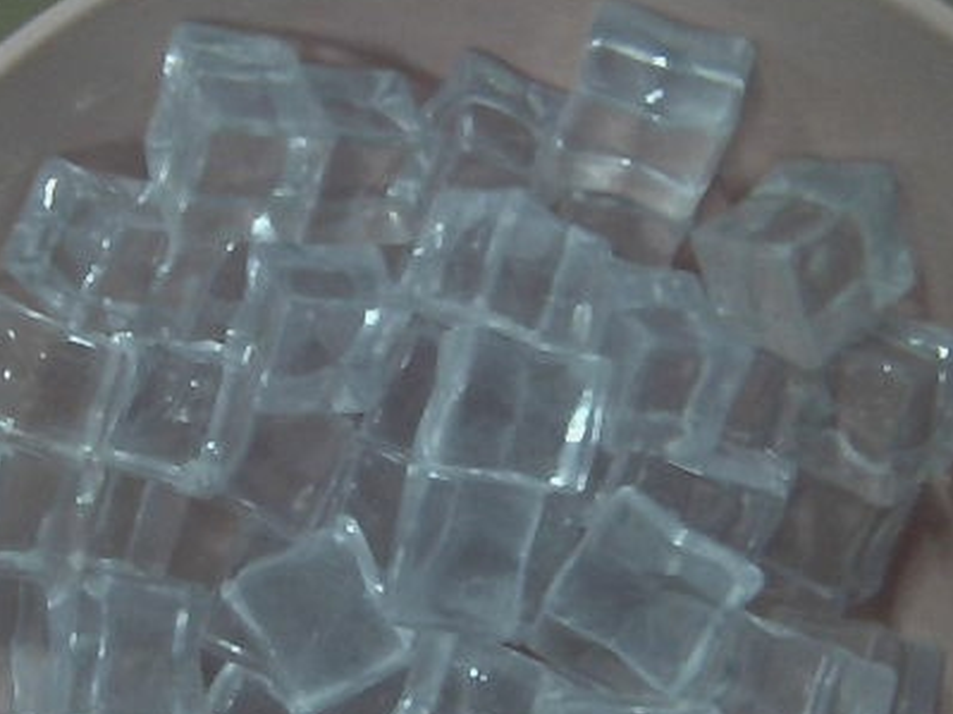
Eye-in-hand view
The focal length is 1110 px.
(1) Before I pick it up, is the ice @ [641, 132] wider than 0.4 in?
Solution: yes
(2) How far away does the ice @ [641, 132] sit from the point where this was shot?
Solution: 16.7 cm
